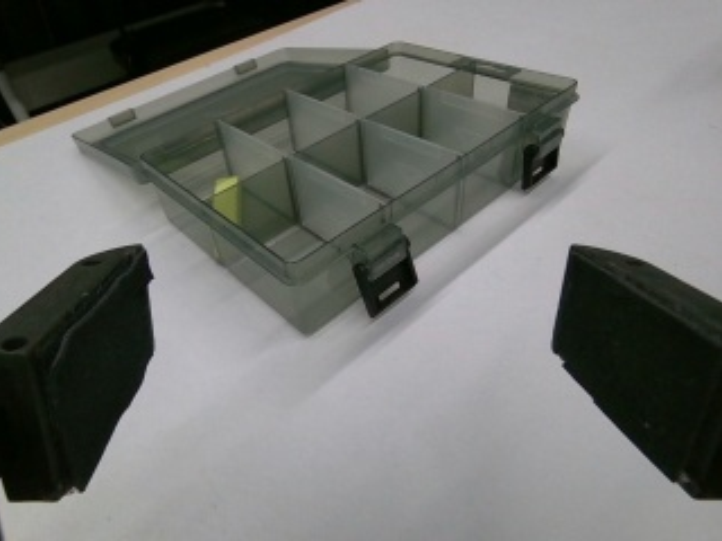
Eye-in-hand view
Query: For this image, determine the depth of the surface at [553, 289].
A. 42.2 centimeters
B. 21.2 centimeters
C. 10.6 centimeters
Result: B
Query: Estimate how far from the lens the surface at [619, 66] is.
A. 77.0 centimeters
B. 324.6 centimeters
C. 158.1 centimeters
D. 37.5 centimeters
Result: D
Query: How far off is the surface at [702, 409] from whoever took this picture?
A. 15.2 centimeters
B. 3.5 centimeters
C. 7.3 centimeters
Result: C
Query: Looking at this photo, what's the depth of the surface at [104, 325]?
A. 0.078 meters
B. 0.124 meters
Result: A
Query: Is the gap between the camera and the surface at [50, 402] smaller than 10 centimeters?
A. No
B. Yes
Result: B
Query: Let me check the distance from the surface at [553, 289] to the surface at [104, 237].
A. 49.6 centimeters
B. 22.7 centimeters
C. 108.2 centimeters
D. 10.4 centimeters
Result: B
